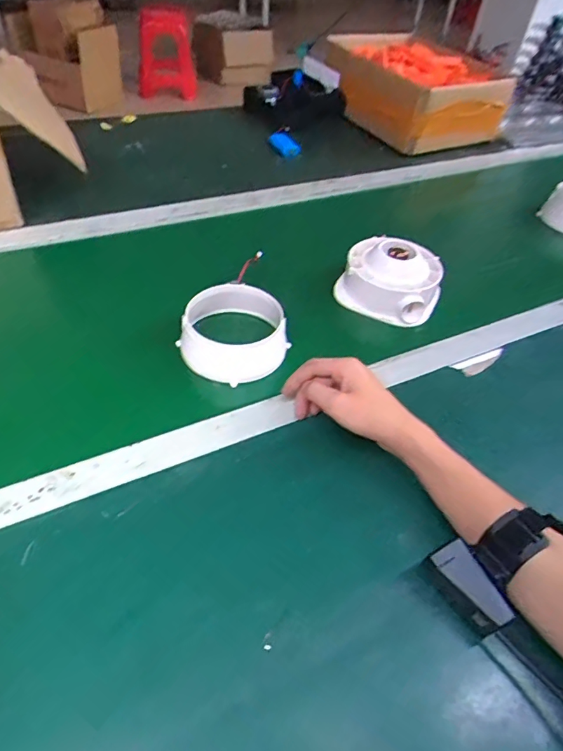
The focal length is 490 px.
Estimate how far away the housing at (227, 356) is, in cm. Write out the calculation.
Edges: (176, 343), (291, 344)
Physical size ≈ 13.8 cm
Size in the image = √((291 − 176)² + (344 − 343)²) = 115 px
Distance = focal length × physical size ÷ size in the image = 490 × 13.8 ÷ 115 = 58.8 cm
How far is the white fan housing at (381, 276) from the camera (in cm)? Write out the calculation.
Edges: (346, 259), (440, 295)
Physical size ≈ 14.1 cm
Size in the image = √((440 − 346)² + (295 − 259)²) = 101 px
Distance = focal length × physical size ÷ size in the image = 490 × 14.1 ÷ 101 = 68.4 cm
